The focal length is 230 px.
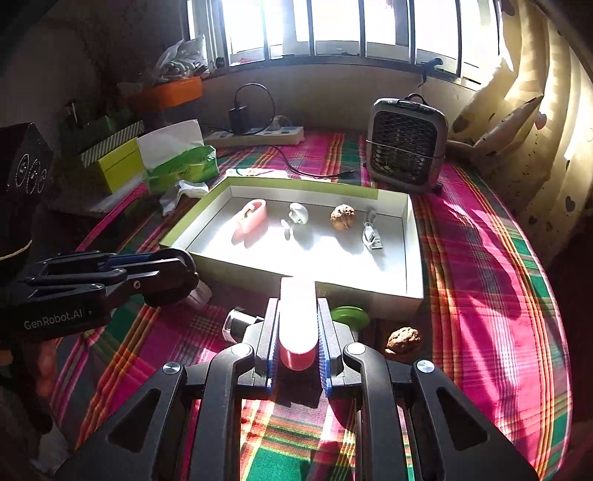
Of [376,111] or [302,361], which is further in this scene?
[376,111]

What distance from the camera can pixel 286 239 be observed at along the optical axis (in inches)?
9.62

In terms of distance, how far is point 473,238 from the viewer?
0.229 meters

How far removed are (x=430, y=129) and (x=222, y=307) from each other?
0.318 m

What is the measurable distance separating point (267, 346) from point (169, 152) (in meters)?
0.394

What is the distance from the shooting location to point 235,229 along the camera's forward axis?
0.861ft

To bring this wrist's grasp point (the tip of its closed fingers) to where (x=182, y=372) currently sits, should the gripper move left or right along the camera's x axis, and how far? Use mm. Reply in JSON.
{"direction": "left", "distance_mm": 40}

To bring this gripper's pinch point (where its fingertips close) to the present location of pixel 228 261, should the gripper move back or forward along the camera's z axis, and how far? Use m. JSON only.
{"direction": "forward", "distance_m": 0.048}

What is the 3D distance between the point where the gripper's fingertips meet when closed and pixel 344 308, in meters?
0.038

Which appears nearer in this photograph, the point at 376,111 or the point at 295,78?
the point at 376,111

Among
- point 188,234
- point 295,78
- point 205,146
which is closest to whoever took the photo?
point 188,234

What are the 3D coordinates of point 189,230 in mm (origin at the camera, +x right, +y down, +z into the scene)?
(-119, -21, 241)

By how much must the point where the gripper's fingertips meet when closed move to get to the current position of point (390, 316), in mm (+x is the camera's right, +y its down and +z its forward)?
(74, 17, 33)

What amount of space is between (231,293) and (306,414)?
12.3 cm

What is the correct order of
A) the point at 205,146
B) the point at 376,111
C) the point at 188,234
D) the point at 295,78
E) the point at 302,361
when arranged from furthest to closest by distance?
the point at 295,78
the point at 205,146
the point at 376,111
the point at 188,234
the point at 302,361

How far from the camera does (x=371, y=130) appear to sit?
0.933 ft

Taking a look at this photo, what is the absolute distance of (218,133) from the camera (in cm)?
53.4

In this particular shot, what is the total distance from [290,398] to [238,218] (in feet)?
0.634

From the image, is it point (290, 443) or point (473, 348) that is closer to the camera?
point (290, 443)

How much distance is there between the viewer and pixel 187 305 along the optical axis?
19.4 centimetres

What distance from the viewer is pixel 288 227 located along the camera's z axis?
0.829 feet

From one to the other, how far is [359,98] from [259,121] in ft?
0.998

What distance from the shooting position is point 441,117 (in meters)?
0.216

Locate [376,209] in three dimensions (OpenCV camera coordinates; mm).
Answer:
(100, -48, 263)

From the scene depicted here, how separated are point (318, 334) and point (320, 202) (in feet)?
0.693

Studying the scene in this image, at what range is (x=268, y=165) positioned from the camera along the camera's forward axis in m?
0.394

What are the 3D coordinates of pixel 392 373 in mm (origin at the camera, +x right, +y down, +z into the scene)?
(34, 44, 66)
